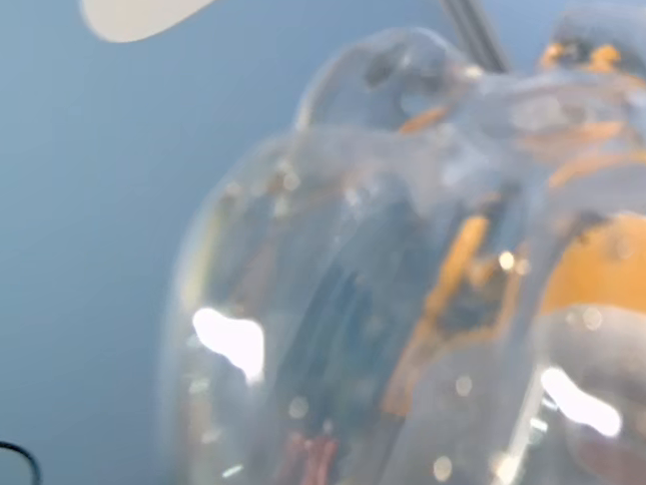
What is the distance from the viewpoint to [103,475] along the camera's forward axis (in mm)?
812

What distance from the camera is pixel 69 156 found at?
0.717 meters

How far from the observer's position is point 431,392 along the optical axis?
0.230ft

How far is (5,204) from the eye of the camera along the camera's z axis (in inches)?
28.07

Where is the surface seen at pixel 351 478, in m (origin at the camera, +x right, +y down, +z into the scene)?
(0.004, 0.020, 0.074)

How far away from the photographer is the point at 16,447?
2.553 ft

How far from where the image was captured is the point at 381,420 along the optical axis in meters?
0.073

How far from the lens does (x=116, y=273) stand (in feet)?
2.494

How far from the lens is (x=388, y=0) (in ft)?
2.512

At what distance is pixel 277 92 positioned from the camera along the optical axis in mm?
757
